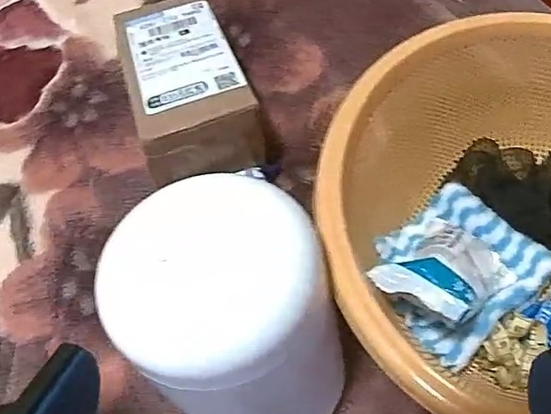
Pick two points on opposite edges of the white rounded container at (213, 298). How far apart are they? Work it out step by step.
Physical size ≈ 9.4 cm
Opposite edges: (110, 340), (329, 292)
Size in pixels = √((329 − 110)² + (340 − 292)²) = 224 px
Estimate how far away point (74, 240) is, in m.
0.375
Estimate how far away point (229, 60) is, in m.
0.379
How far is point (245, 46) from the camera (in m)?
0.483
